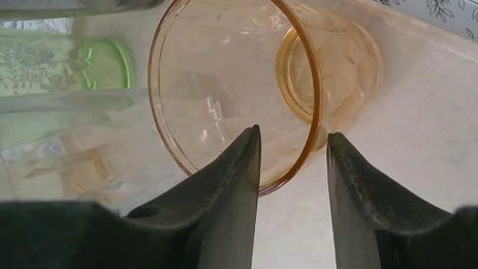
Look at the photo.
### The tray seen at (461, 140) sideways from the fingers: how far in m? Digits only. Positive means right.
0.083

### Please estimate how far the tray seen at (461, 140) lies ahead of the gripper tips along its pointing axis. Answer in m. Digits only.
0.028

